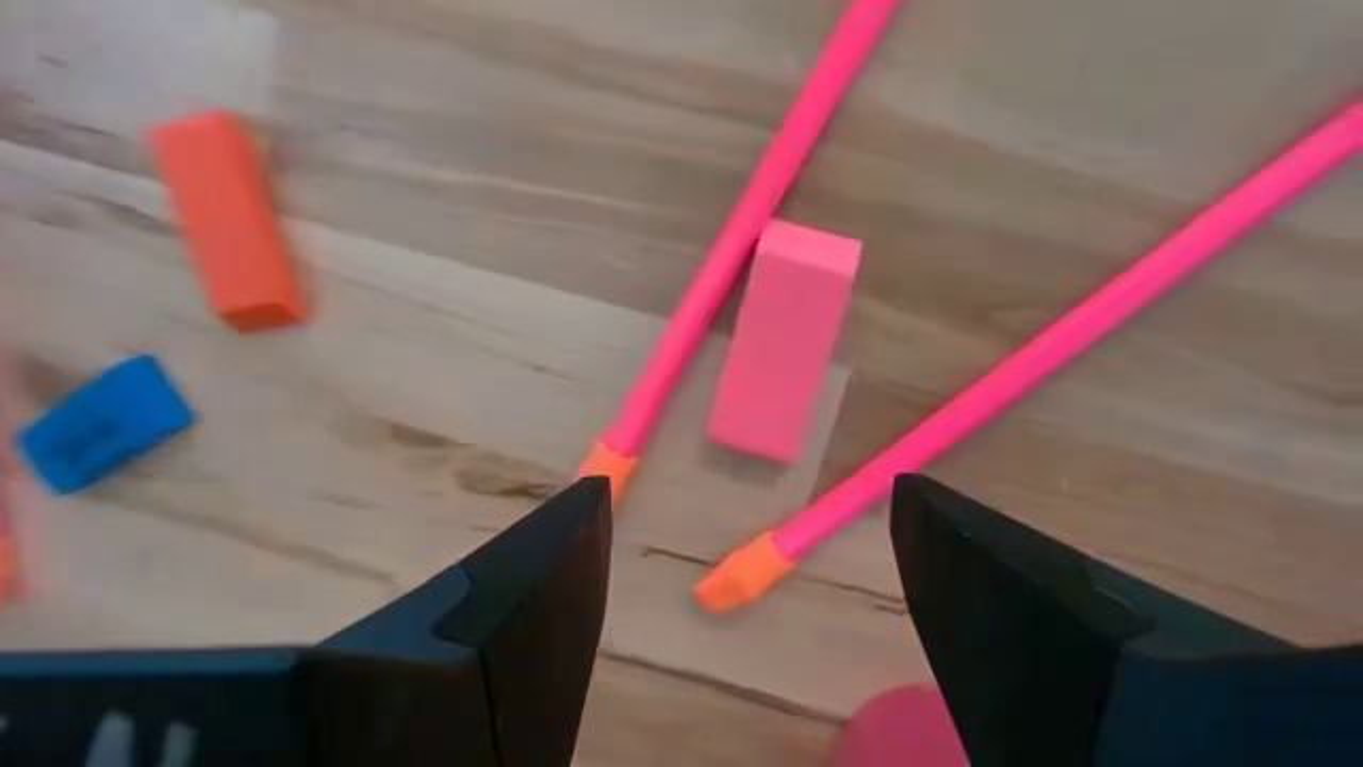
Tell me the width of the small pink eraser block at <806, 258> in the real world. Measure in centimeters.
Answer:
2.0 centimetres
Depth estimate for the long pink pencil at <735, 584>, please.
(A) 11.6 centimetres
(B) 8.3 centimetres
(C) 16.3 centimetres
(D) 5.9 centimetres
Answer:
C
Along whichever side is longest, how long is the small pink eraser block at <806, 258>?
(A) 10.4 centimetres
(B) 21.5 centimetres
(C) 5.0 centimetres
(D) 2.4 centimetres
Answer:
C
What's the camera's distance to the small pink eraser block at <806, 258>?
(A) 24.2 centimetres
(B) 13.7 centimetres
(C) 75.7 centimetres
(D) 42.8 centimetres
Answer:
B
